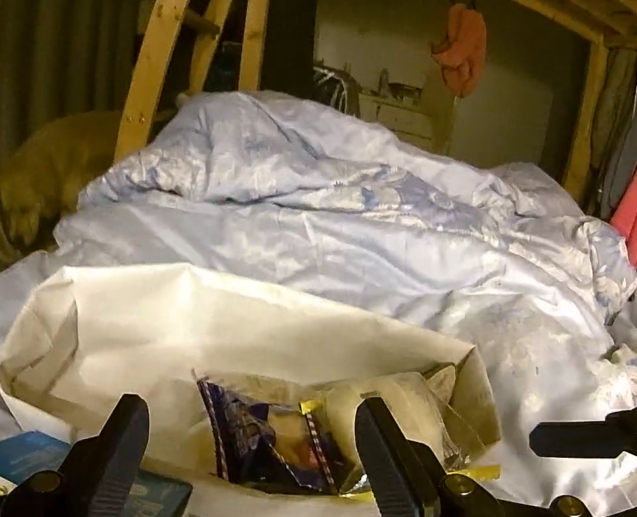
- the spot at pixel [503, 260] z distance from camera (centimetres): 49.2
- 3D distance between the spot at pixel [299, 56] and the spot at pixel [424, 250] (centimetres): 88.9
- farther target (the spot at pixel [308, 410], the spot at pixel [299, 56]): spot at pixel [299, 56]
- estimated depth of the spot at pixel [291, 111] (centimetres): 65.8
- closer: the spot at pixel [372, 235] or the spot at pixel [505, 22]: spot at pixel [372, 235]
- the spot at pixel [424, 250] z-depth (centimetres): 52.1
